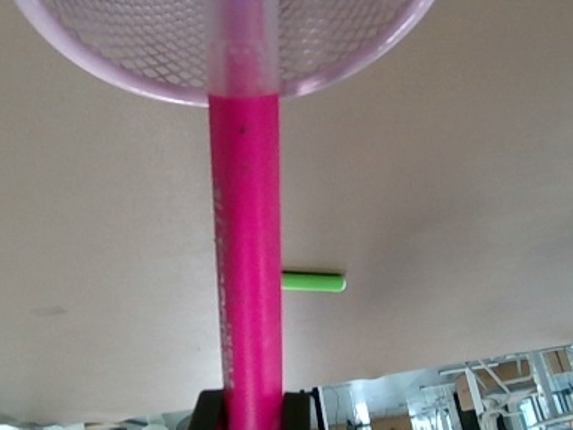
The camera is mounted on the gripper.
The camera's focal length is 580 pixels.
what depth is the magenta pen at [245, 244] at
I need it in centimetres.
roughly 12.6 cm
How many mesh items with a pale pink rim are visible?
One
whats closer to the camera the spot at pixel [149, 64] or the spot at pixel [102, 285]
the spot at pixel [149, 64]
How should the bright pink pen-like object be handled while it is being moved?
It should be gripped firmly but gently and moved slowly so that it does not slip or strike anything nearby.
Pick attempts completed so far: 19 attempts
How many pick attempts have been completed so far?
A total of 19 attempts have been completed so far.
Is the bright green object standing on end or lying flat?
Lying flat
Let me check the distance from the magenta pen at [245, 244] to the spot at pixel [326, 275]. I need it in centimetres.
roughly 44.9 cm
